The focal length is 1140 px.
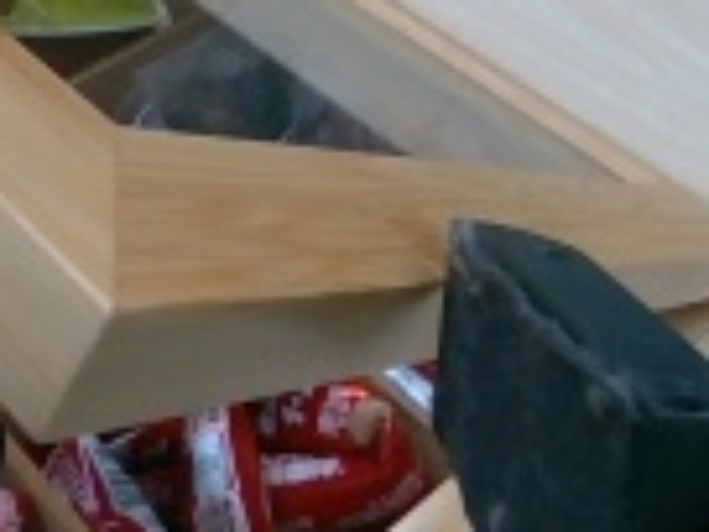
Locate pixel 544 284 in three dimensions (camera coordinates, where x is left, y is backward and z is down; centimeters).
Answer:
(-1.4, -9.0, 0.1)

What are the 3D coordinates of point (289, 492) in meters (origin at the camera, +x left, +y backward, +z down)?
(0.014, -0.233, 0.046)

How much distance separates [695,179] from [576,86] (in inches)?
2.14

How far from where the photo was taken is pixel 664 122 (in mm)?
423

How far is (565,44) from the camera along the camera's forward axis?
44.5 centimetres

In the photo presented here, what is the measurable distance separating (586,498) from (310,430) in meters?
0.166

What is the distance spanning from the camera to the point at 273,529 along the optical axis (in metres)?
0.231

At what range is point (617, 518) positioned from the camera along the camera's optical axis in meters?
0.076

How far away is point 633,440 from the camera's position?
74mm

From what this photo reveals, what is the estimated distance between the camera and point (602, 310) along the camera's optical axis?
0.088 meters

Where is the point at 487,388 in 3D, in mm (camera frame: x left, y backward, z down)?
(-10, -93, 9)

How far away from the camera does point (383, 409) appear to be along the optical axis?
0.235 metres

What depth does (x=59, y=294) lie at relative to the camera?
0.247 ft

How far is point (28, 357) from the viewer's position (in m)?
0.077
